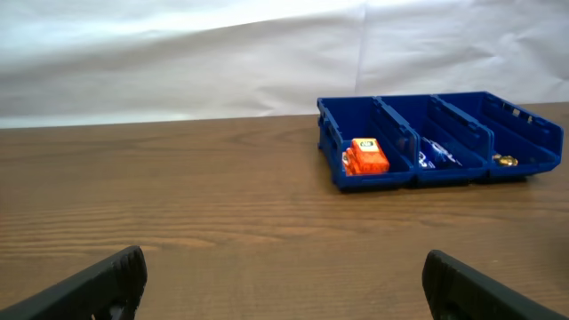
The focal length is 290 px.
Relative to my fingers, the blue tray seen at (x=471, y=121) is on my right.
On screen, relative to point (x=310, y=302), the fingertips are higher.
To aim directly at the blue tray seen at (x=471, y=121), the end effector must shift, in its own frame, down.
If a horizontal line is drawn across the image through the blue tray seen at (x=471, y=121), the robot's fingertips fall below it.
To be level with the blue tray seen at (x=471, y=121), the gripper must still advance 316 mm.
